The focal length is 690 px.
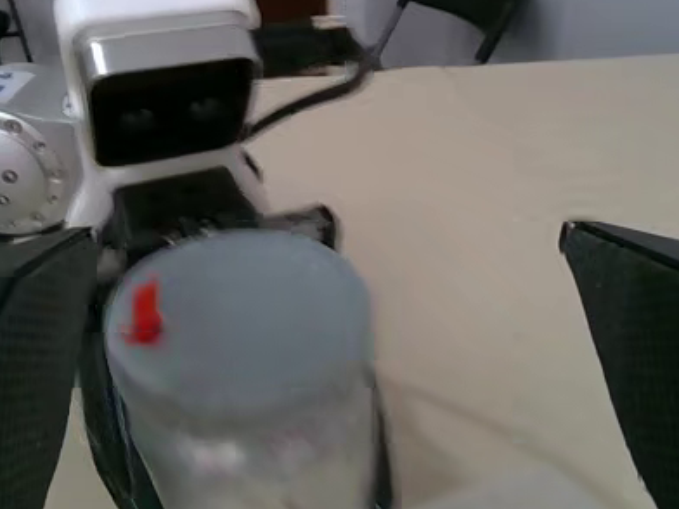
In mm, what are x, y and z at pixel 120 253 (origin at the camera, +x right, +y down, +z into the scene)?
(-58, 0, 178)

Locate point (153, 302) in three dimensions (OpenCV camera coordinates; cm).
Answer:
(-3.2, 0.8, 11.6)

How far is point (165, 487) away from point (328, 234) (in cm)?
10.4

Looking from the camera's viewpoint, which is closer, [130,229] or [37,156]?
[130,229]

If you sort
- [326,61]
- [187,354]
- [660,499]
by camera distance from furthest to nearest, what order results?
[326,61], [187,354], [660,499]

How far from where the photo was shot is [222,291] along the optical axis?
120mm

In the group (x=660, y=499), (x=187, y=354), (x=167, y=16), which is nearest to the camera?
(x=660, y=499)

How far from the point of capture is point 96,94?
0.490 feet

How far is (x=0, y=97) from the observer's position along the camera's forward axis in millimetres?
239

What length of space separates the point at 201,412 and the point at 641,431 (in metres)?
0.058

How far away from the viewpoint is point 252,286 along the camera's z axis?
0.397ft

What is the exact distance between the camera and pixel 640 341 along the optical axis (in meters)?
0.087

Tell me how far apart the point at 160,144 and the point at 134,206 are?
0.019 metres

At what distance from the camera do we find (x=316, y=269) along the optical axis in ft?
0.414

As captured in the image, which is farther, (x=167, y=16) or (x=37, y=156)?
(x=37, y=156)

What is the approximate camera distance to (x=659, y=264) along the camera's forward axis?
0.083 metres

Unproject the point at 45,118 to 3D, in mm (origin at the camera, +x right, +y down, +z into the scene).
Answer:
(-108, -50, 239)

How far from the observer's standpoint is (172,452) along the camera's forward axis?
0.109 metres

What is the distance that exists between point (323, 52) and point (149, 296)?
4.09 inches

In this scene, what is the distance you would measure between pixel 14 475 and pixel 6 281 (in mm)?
20

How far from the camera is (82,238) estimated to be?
0.305ft

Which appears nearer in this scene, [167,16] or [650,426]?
[650,426]

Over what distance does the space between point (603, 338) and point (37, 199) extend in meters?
0.216
